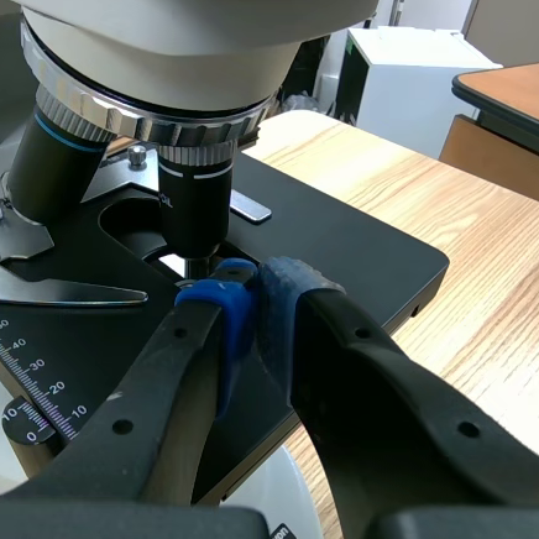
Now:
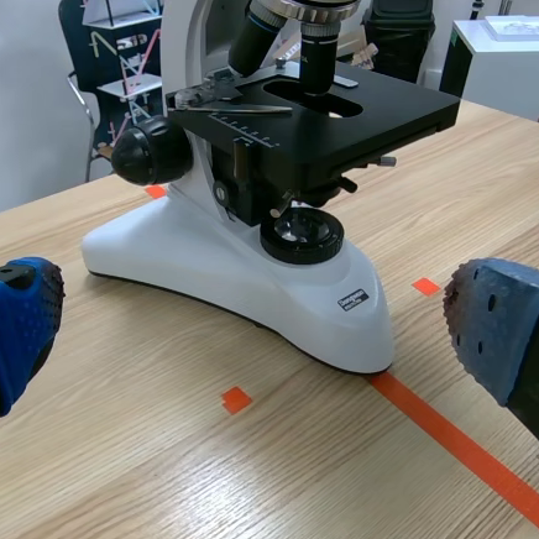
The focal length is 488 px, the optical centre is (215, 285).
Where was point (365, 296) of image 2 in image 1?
[290, 538]
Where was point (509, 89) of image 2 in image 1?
[405, 103]
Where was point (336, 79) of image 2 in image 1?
[236, 205]
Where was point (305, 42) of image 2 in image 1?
[167, 172]
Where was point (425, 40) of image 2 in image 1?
[322, 46]
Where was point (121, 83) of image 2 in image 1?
out of view
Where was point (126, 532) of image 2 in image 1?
out of view
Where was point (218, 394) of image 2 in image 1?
out of view
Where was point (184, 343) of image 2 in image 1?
out of view
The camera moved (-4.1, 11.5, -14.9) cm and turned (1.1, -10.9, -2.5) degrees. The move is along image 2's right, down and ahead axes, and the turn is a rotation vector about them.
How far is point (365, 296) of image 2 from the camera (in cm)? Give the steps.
Same point in image 1: (290, 538)
Lens distortion: small
With the camera's turn undone = (290, 538) rotated by (-1.1, 10.9, 2.5) degrees = (378, 568)
Shift in y = 568 - 296 = 272 px
Pixels from centre = 568 - 285 = 283 px
Depth = (focal length * move down - pixels from centre * move ahead) / shift = (488 * 11.5 - 283 * (-14.9)) / 272 = (5612 - (-4216.7)) / 272 = 9828.7 / 272 = 36.1 cm
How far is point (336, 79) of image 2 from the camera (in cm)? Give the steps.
Same point in image 1: (236, 205)
Lens distortion: small
With the camera's turn undone = (236, 205) rotated by (-1.1, 10.9, 2.5) degrees = (334, 216)
Shift in y = 216 - 79 = 137 px
Pixels from centre = 216 - 285 = -69 px
Depth = (focal length * move down - pixels from centre * move ahead) / shift = (488 * 11.5 - (-69) * (-14.9)) / 137 = (5612 - 1028.1) / 137 = 4583.9 / 137 = 33.5 cm
